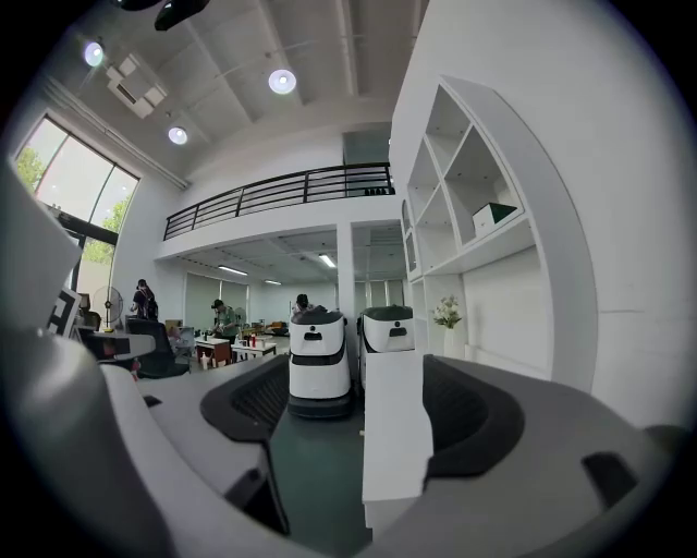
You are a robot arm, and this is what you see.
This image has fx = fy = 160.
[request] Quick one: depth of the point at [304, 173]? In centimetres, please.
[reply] Around 282 cm
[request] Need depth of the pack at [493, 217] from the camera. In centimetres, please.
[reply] Around 34 cm
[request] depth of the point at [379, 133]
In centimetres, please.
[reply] Around 305 cm
